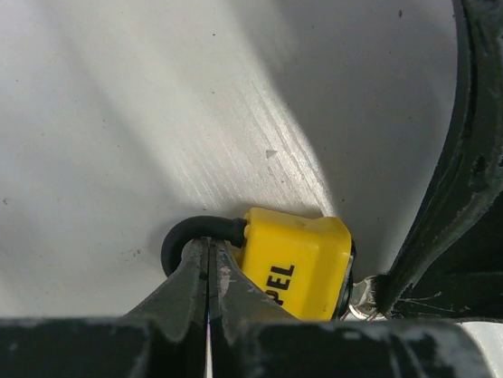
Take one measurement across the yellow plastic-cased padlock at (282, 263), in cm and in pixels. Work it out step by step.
Physical size: about 3.6 cm
Edge pixels: (242, 258), (348, 272)
Size in the image = sqrt((348 - 242)^2 + (272 - 258)^2) = 107 px
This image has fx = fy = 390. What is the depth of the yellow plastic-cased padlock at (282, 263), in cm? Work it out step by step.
Distance from the camera = focal length * physical size / size in the image = 390 * 3.6 / 107 = 13.1 cm
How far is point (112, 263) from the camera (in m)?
0.154
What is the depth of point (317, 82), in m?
0.145
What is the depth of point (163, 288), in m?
0.097
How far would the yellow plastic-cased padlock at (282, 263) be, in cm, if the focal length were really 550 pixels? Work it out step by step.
Distance from the camera = focal length * physical size / size in the image = 550 * 3.6 / 107 = 18.5 cm
